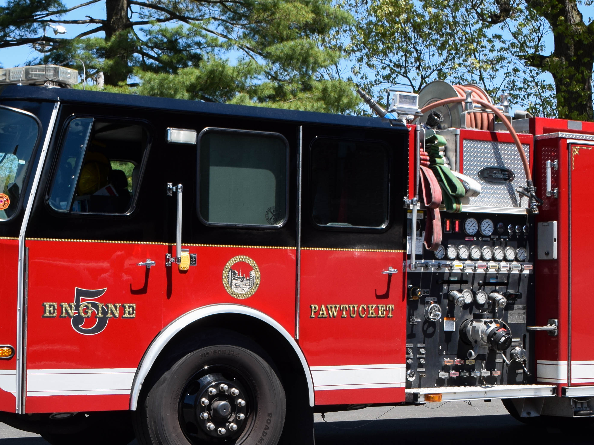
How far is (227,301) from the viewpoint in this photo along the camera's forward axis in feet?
25.5

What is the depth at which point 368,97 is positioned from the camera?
871 centimetres

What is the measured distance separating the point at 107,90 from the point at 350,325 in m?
12.0

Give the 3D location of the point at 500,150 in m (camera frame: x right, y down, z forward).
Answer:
(1.80, -0.63, 9.31)

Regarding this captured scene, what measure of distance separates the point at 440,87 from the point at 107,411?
430 centimetres

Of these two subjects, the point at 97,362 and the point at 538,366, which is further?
the point at 538,366

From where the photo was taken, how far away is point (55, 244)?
722cm

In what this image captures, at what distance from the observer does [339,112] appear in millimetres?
21066

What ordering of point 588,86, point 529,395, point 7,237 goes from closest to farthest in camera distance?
1. point 7,237
2. point 529,395
3. point 588,86

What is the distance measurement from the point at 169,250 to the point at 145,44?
14139 millimetres

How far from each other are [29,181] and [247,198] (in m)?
1.63

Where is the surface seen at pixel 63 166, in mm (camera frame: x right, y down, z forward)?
(-1584, -379, 7314)

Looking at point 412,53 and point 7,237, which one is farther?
point 412,53

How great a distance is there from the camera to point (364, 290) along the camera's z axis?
328 inches

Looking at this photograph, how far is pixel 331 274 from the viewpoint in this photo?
8213mm

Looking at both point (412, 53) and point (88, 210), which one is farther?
point (412, 53)

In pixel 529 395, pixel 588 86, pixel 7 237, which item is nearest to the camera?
pixel 7 237

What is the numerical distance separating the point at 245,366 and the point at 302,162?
1.62m

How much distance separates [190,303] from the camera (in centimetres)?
765

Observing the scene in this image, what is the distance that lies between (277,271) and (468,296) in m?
1.90

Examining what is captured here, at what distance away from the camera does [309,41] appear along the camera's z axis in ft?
68.3

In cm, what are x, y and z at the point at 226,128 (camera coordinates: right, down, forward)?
(-52, -70, 791)

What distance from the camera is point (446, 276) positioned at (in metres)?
8.93
